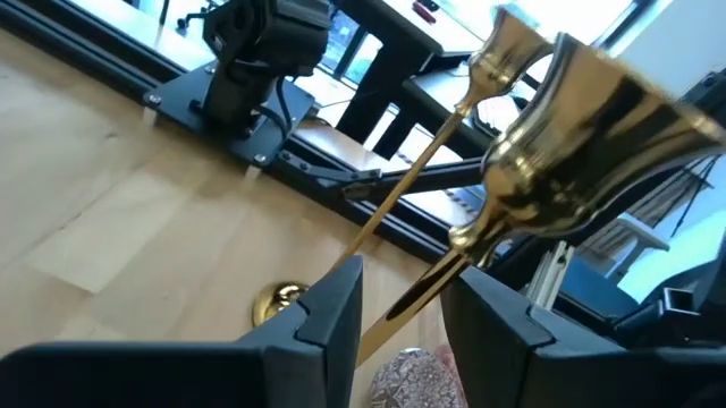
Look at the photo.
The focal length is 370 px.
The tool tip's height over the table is 6.8 inches.
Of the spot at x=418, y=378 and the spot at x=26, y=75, the spot at x=26, y=75 is lower.
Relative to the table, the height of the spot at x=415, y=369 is 1.5 inches.
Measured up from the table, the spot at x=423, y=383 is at 1.5 inches.
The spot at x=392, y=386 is 1.5 inches above the table.
